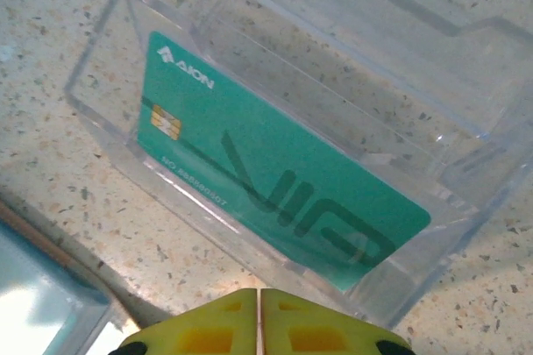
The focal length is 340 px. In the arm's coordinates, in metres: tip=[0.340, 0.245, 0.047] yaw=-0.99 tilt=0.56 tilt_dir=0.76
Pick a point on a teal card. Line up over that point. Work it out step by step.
Teal card: at (278, 202)
Going straight down, the gripper lands at: (268, 280)
Gap right in the picture ≈ 0.005 m
Gap up in the picture ≈ 0.028 m
Picture right, in the arm's axes = (cos(yaw), sin(yaw)) = (cos(-0.99), sin(-0.99)) = (0.549, -0.836)
Picture up, in the arm's axes = (-sin(yaw), cos(yaw)) = (0.836, 0.549)
Move = gap right · picture right + gap up · picture up = 0.005 · (0.549, -0.836) + 0.028 · (0.836, 0.549) = (0.026, 0.011) m
New position = tip + move = (0.340, 0.245) + (0.026, 0.011) = (0.366, 0.256) m
Distance to move = √(0.026² + 0.011²) = 0.028 m
Lined up before moving (within 0.02 m)? 0.028 ≥ 0.02, so no
